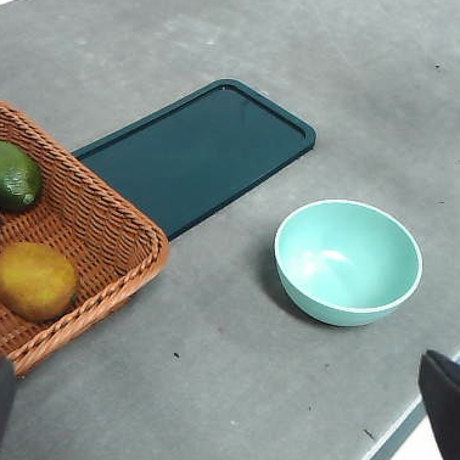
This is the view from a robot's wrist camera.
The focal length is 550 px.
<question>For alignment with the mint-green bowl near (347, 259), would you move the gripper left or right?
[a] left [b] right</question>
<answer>[b] right</answer>
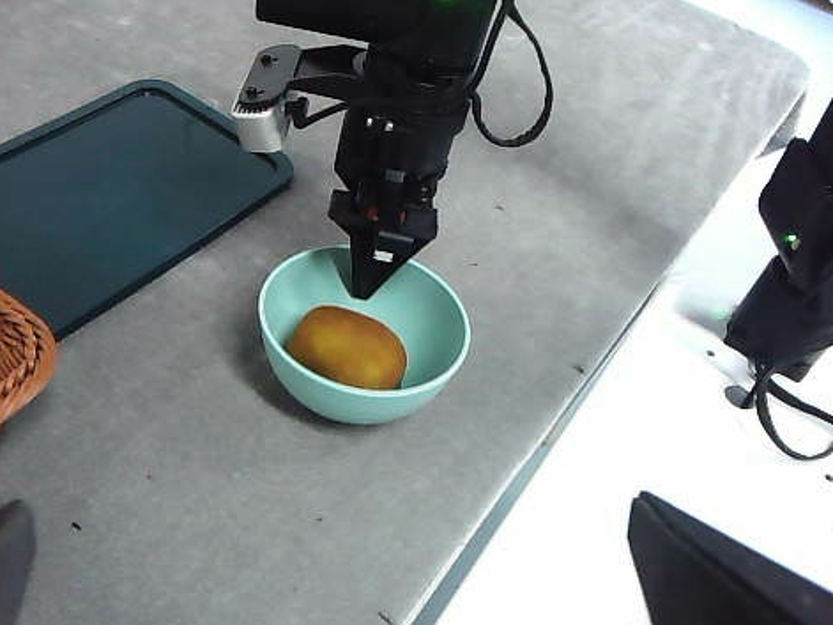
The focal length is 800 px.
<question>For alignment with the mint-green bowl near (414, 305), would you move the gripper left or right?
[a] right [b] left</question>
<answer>[a] right</answer>
